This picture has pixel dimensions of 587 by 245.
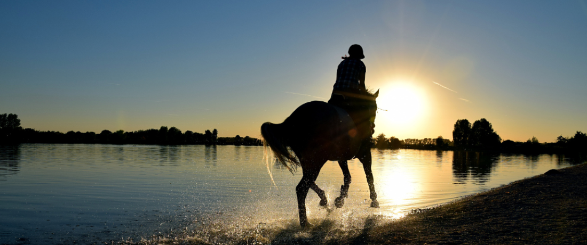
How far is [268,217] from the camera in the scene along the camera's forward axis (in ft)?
21.9

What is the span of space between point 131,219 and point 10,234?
1.84m

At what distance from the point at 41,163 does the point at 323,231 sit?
24.6 m

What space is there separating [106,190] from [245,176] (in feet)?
21.2

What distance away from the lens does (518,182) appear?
38.1 ft

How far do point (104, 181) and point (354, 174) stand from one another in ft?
38.5

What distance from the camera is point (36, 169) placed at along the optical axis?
1788 centimetres

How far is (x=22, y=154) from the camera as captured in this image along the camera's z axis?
3359 centimetres

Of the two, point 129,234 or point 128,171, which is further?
point 128,171

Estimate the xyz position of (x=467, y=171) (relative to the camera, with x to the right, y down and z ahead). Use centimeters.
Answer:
(1056, 300, 1942)

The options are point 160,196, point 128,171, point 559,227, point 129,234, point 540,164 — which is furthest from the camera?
point 540,164

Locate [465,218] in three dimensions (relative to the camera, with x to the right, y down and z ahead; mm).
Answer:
(2957, 1660, 5504)

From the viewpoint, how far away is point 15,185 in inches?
457

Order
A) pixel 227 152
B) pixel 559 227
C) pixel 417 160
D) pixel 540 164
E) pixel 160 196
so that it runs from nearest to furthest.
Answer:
pixel 559 227 → pixel 160 196 → pixel 540 164 → pixel 417 160 → pixel 227 152

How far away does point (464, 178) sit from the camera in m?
15.4

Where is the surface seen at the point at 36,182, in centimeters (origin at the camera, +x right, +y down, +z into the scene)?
(-998, 235, 1238)

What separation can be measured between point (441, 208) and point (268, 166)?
156 inches

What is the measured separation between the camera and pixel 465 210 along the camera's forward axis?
6328mm

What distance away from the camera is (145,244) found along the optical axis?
15.1 ft

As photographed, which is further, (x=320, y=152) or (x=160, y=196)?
(x=160, y=196)

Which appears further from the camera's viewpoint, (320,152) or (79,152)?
(79,152)

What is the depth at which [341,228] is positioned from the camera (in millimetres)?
5488

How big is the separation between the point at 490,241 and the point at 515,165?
28.4 meters
